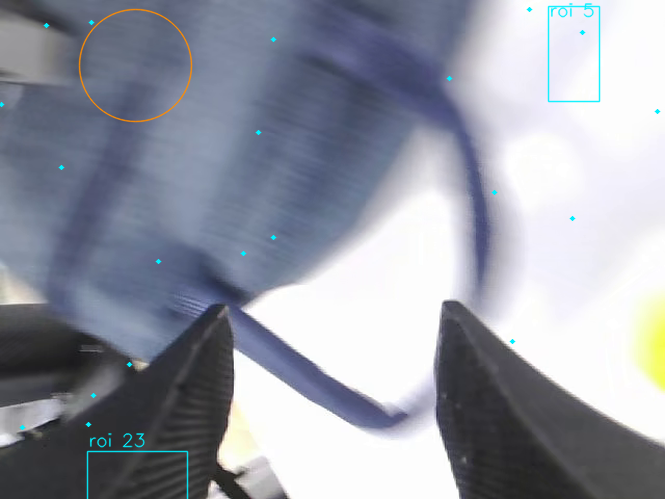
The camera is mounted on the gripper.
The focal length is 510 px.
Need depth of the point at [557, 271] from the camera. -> about 10 inches
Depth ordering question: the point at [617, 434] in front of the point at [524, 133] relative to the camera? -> yes
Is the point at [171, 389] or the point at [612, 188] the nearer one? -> the point at [171, 389]
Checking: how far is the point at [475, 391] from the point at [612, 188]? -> about 8 inches
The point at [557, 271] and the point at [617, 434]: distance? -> about 8 inches
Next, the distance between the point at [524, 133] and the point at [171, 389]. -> about 10 inches
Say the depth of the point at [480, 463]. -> about 3 inches
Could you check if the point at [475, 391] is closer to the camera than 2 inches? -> no
